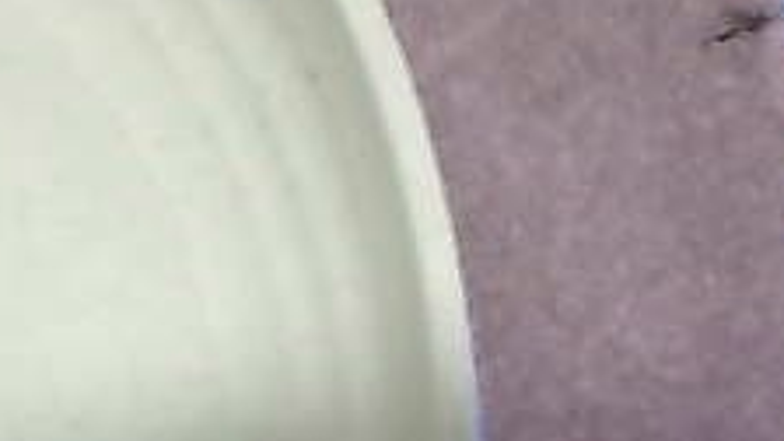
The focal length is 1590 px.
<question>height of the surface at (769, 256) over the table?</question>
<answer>0mm.</answer>
